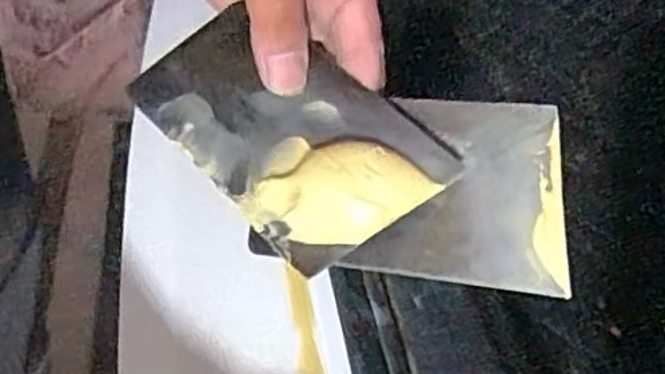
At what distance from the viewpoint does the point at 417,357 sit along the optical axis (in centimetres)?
37.4

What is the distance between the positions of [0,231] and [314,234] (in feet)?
1.571

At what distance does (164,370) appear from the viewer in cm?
39.3

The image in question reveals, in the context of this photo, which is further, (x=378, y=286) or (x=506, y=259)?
(x=378, y=286)

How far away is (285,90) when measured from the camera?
32.0 cm

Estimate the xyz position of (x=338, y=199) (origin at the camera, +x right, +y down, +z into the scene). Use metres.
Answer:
(0.002, 0.005, 0.289)

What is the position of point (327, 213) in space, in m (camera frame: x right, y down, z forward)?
(-0.002, 0.010, 0.290)

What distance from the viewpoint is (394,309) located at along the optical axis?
1.287 ft

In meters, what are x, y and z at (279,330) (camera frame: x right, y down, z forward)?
(-0.028, 0.076, 0.401)

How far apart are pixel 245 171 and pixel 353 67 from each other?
0.210ft

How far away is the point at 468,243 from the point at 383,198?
4.8cm

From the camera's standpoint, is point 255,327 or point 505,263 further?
point 255,327

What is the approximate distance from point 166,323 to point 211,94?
14.7 centimetres

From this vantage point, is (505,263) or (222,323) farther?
(222,323)

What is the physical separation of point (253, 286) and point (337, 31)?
0.164 meters

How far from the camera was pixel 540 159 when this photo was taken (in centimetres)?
30.9

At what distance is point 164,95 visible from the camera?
0.333m

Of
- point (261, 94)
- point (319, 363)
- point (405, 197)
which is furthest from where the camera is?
point (319, 363)

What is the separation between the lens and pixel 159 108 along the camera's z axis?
0.331 m

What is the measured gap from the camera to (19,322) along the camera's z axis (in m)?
0.755

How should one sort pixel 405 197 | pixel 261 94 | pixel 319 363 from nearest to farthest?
pixel 405 197 → pixel 261 94 → pixel 319 363

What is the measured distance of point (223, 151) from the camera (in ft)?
1.041

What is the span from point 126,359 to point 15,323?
0.399 m
